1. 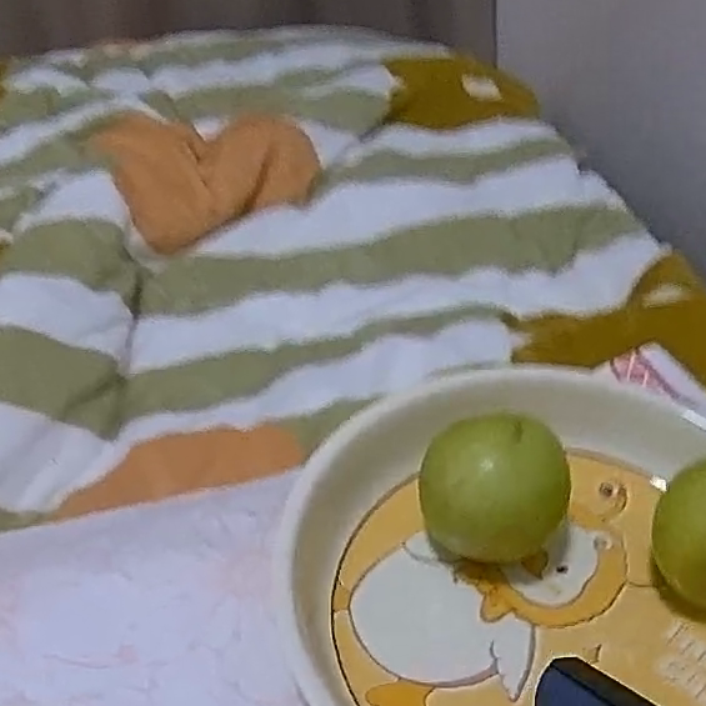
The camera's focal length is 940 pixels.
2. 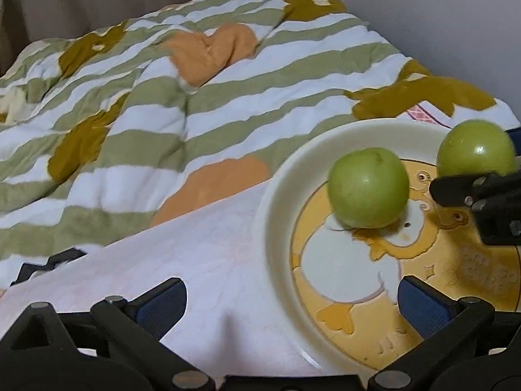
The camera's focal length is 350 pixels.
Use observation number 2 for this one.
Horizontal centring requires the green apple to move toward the left.
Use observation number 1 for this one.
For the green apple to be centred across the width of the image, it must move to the left.
